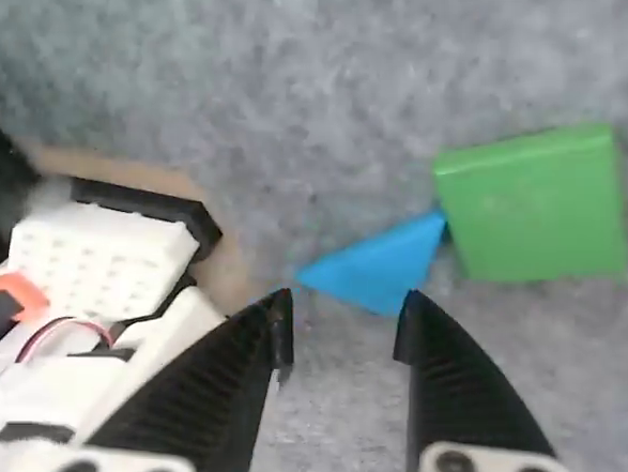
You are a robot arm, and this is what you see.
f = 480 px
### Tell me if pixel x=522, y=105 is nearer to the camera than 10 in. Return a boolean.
true

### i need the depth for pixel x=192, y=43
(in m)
approximately 0.13 m

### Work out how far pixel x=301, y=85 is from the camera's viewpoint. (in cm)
approximately 13 cm

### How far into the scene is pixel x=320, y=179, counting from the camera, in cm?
approximately 15 cm

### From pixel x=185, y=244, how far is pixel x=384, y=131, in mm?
approximately 80 mm

